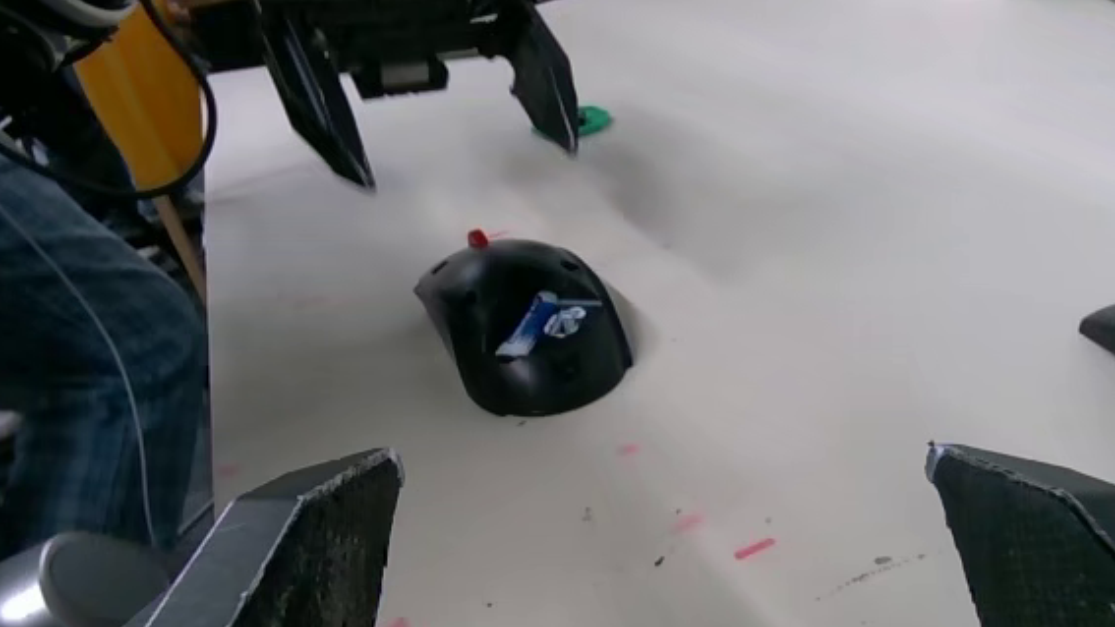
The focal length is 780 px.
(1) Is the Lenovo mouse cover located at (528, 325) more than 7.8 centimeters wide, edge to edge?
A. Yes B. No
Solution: B.
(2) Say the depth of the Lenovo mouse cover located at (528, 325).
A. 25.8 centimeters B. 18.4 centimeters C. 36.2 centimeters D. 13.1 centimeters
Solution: A.
